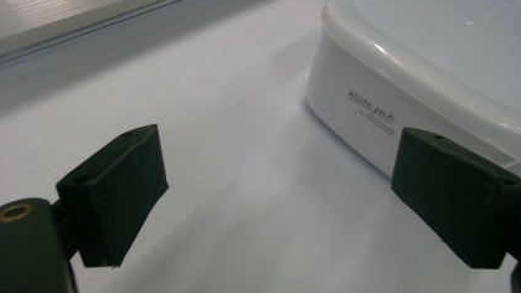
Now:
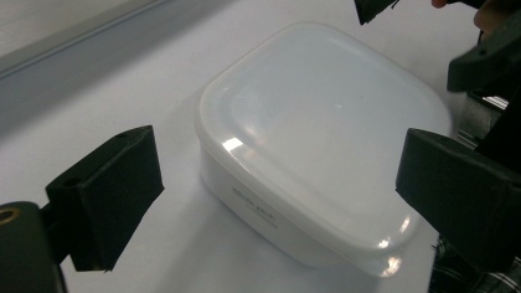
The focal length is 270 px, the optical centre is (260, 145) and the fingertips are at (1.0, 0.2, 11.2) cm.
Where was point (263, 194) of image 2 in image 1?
[395, 77]
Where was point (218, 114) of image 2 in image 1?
[348, 11]
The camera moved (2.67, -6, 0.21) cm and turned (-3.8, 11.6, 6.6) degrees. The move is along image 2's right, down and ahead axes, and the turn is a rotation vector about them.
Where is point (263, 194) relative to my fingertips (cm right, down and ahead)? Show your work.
In image 1: (395, 77)
Lens distortion: small
With the camera's turn undone = (395, 77) rotated by (3.8, -11.6, -6.6) degrees = (325, 52)
Disparity in y = 52 - 194 = -142 px
Pixels from centre = 52 - 145 = -93 px
Depth = (focal length * move down - pixels from centre * move ahead) / disparity = (270 * (-6) - (-93) * 0.21) / (-142) = (-1620 - (-19.53)) / (-142) = -1600.47 / (-142) = 11.3 cm
Right of the camera = (x - centre x) * depth / focal length = (263 - 260) * 11.3 / 270 = 0.1 cm
Down from the camera = (y - centre y) * depth / focal length = (194 - 145) * 11.3 / 270 = 2.1 cm
From the fingertips = (right, down, depth) - fingertips = (0.1, 2.1, 11.3) - (1.0, 0.2, 11.2) = (-0.9, 1.9, 0.1) cm
Would the fingertips close on that exact spot? no
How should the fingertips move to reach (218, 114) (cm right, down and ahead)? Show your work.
In image 1: (348, 11)
Lens distortion: small
With the camera's turn undone = (348, 11) rotated by (3.8, -11.6, -6.6) degrees = (276, -13)
Disparity in y = -13 - 114 = -127 px
Pixels from centre = -13 - 145 = -158 px
Depth = (focal length * move down - pixels from centre * move ahead) / disparity = (270 * (-6) - (-158) * 0.21) / (-127) = (-1620 - (-33.18)) / (-127) = -1586.82 / (-127) = 12.5 cm
Right of the camera = (x - centre x) * depth / focal length = (218 - 260) * 12.5 / 270 = -1.9 cm
Down from the camera = (y - centre y) * depth / focal length = (114 - 145) * 12.5 / 270 = -1.4 cm
From the fingertips = (right, down, depth) - fingertips = (-1.9, -1.4, 12.5) - (1.0, 0.2, 11.2) = (-2.9, -1.6, 1.3) cm
Would the fingertips close on that exact spot? no
